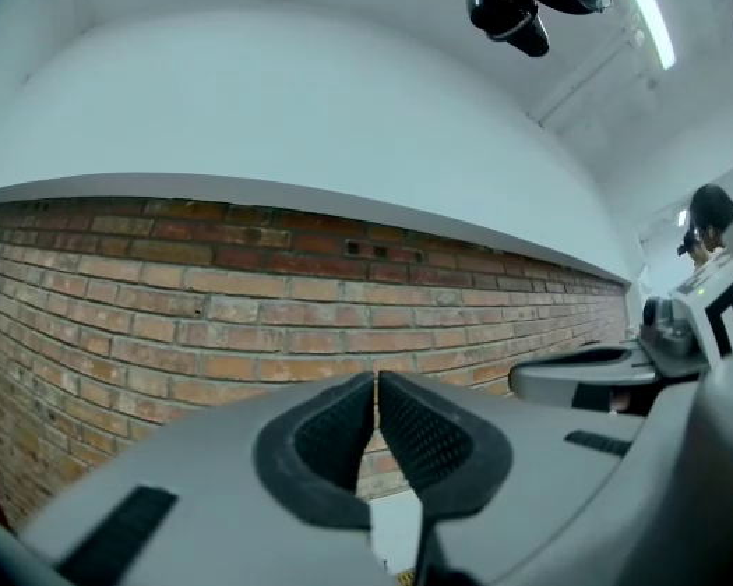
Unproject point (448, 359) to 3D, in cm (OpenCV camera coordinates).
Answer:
(22.1, 18.3, 54.3)

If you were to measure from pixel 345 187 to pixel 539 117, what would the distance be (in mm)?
2219

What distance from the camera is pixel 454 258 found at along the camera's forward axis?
2.036 feet

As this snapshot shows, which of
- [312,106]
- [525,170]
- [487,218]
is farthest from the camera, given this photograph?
[525,170]

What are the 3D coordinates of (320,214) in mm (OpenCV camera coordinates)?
(-119, -200, 507)

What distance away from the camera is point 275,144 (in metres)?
0.355

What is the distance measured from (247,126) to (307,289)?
15.47 inches

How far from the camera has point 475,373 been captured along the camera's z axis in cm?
56.1

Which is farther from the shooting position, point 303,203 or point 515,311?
point 515,311

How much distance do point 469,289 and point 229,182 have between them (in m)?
0.681

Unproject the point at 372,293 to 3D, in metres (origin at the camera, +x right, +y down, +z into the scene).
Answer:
(0.013, 0.002, 0.512)

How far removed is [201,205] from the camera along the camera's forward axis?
412mm

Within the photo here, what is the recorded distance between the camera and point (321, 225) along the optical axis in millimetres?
503

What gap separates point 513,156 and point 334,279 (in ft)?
3.191

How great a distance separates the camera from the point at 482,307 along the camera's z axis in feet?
2.034

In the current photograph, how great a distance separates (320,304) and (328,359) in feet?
0.396

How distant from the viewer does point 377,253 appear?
538 millimetres

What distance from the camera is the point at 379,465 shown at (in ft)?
1.396

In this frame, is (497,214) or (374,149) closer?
(374,149)

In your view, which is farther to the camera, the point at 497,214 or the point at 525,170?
the point at 525,170

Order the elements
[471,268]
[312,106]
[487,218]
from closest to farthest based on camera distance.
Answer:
[312,106] → [487,218] → [471,268]

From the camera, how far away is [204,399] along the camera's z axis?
0.349 metres

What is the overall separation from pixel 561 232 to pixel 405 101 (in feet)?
2.838
